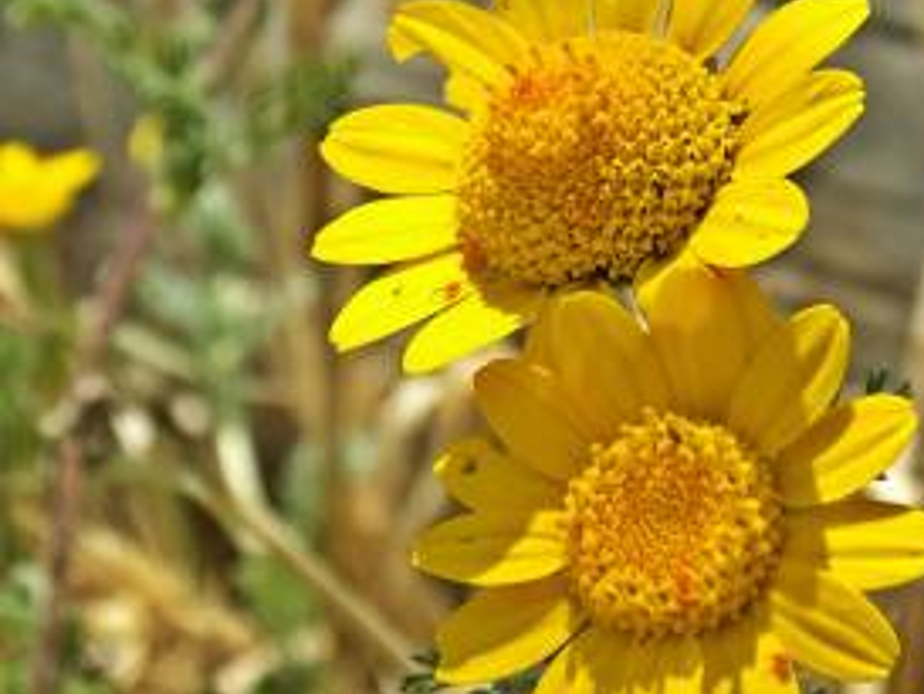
Which has the larger depth value, the thin brown stem near 76,441 or the small yellow flower near 583,133?
Answer:
the thin brown stem
Straight-line distance, the yellow petal near 864,543 to the yellow flower center disc near 594,160? No need to be exact.
Answer:
1 inch
